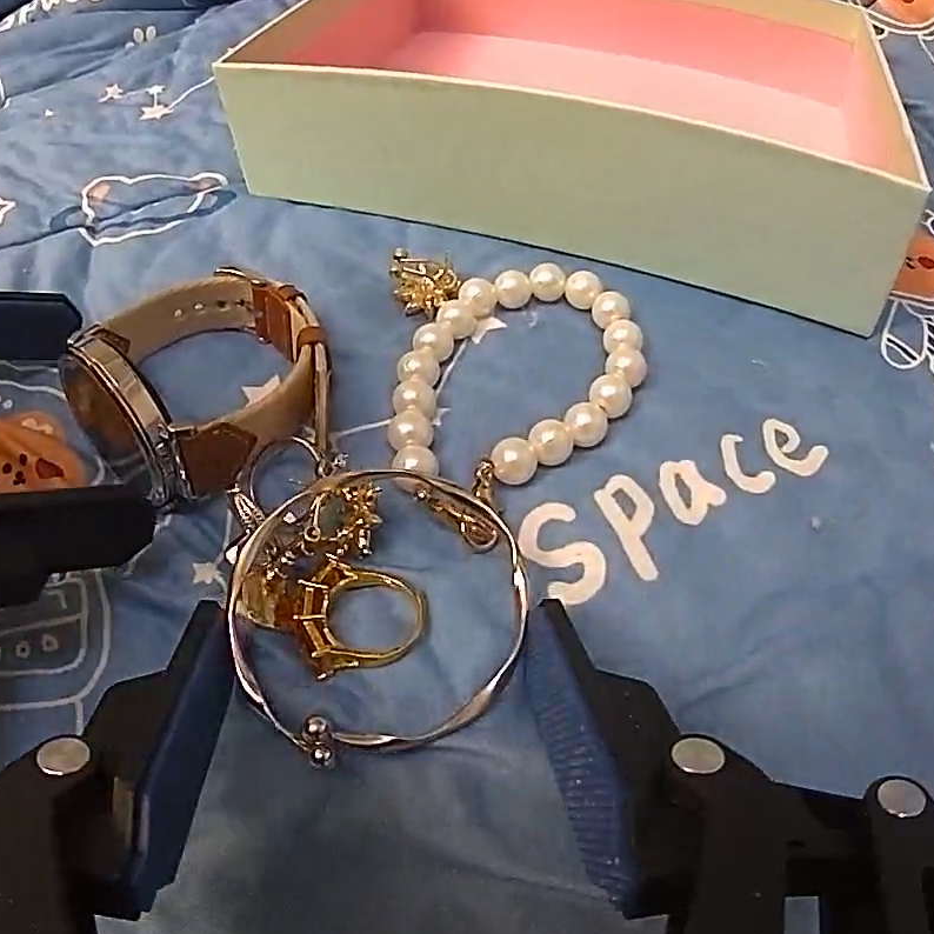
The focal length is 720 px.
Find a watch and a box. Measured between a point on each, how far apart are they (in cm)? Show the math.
Watch: pixel (178, 462), depth ≈ 14.2 cm
Box: pixel (661, 118), depth ≈ 14.7 cm
Difference across the image ≈ 13.2 cm
Depth difference = 14.7 − 14.2 = 0.5 cm
Distance = √(difference across the image² + depth difference²) = √(13.2² + 0.5²) = 13.2 cm
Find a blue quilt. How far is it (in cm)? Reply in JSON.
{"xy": [864, 532], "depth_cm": 12.7}
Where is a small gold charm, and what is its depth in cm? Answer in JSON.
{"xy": [420, 282], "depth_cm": 18.6}
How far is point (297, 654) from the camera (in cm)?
12.7
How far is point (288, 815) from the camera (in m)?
0.108
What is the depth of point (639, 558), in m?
0.132
